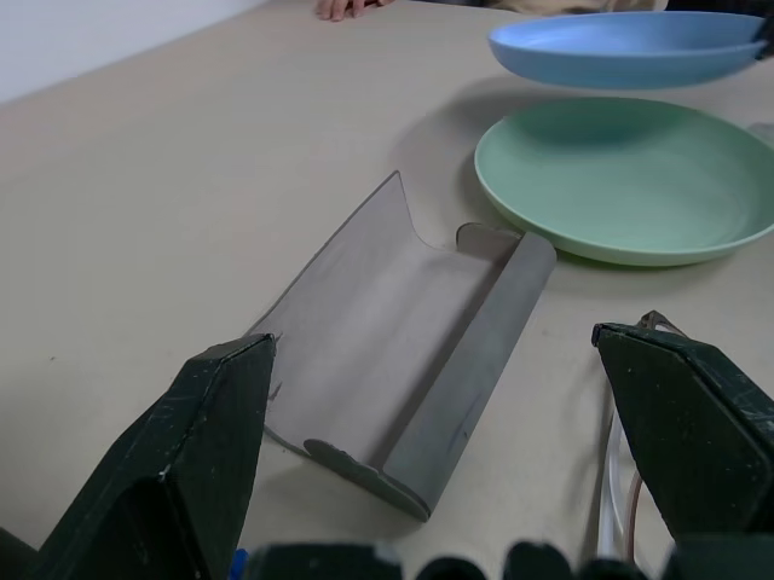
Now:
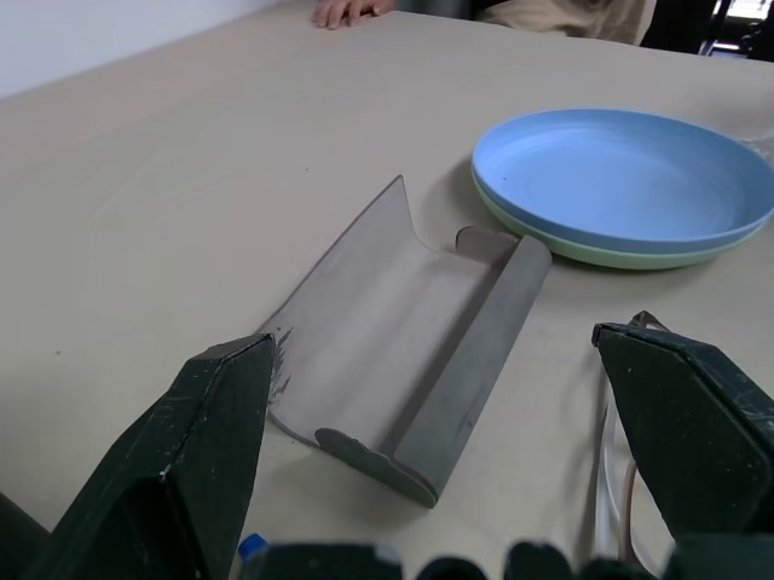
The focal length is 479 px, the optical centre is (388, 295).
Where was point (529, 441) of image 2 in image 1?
[529, 450]
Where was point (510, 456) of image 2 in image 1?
[510, 465]
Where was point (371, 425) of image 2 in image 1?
[362, 436]
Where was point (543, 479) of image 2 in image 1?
[544, 490]
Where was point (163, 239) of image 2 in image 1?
[159, 241]
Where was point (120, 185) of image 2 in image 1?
[118, 186]
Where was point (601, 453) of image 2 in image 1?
[606, 464]
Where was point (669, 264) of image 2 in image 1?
[681, 260]
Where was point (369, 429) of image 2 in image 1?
[359, 440]
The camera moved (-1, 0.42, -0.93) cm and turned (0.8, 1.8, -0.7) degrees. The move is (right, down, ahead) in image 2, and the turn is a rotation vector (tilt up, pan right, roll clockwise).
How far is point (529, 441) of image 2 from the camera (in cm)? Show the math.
In image 1: (529, 450)
Lens distortion: small
Corrected for the turn = (529, 450) rotated by (-0.8, -1.8, 0.7) degrees = (511, 458)
Parallax in x = 511 − 529 = -18 px
Pixels from centre = 511 − 388 = 123 px
Depth = (focal length × move right − pixels from centre × move ahead) ÷ parallax = (479 × (-1) − 123 × (-0.93)) ÷ (-18) = (-479 − (-114.39)) ÷ (-18) = -364.61 ÷ (-18) = 20.3 cm
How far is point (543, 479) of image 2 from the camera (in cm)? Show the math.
In image 1: (544, 490)
Lens distortion: small
Corrected for the turn = (544, 490) rotated by (-0.8, -1.8, 0.7) degrees = (526, 498)
Parallax in y = 498 − 479 = 19 px
Pixels from centre = 498 − 295 = 203 px
Depth = (focal length × move down − pixels from centre × move ahead) ÷ parallax = (479 × 0.42 − 203 × (-0.93)) ÷ 19 = (201.18 − (-188.79)) ÷ 19 = 389.97 ÷ 19 = 20.5 cm
